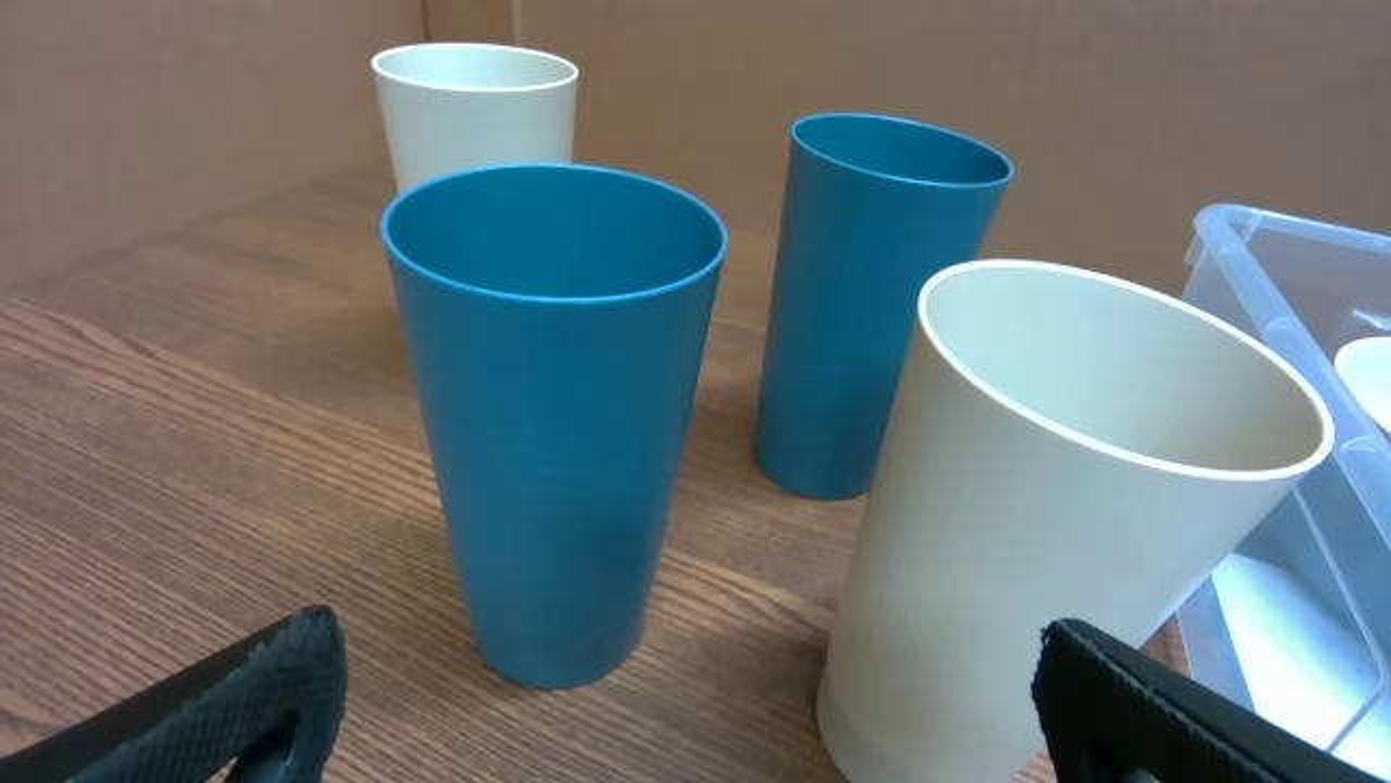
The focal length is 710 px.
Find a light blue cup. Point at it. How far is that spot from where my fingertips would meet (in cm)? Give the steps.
Where the fingertips would meet: pixel (692, 644), depth ≈ 9.5 cm
Light blue cup: pixel (557, 257), depth ≈ 23.6 cm
Ahead = object depth - fingertip depth = 23.6 - 9.5 = 14.1 cm
Right of the fingertips ≈ -4.6 cm
Down from the fingertips ≈ -7.9 cm
Distance = √(ahead² + right² + down²) = √(14.1² + (-4.6)² + (-7.9)²) = 16.8 cm
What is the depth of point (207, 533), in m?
0.296
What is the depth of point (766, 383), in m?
0.348
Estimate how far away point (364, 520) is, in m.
0.311
